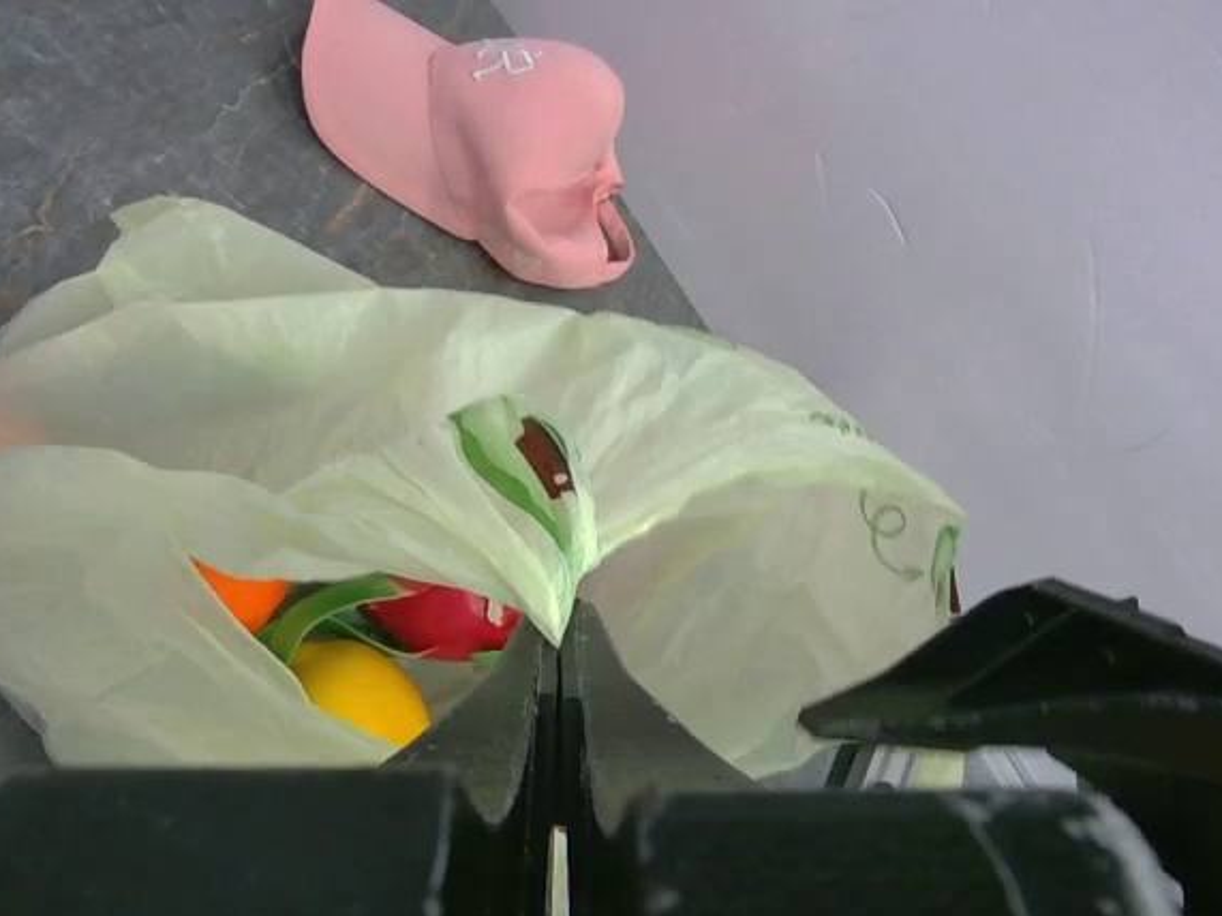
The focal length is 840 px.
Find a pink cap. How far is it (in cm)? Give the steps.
Pixel: (489, 133)
Opposite edges: (449, 232), (493, 42)
Apparent size = sqrt((493 - 449)^2 + (232 - 42)^2) = 195 px
True size: about 12.0 cm
Distance = focal length * true size / apparent size = 840 * 12.0 / 195 = 51.7 cm
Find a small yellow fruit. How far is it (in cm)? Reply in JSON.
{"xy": [356, 683], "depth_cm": 36.8}
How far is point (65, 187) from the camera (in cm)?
40.6
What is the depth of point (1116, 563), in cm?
71.5
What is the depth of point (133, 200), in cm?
42.8
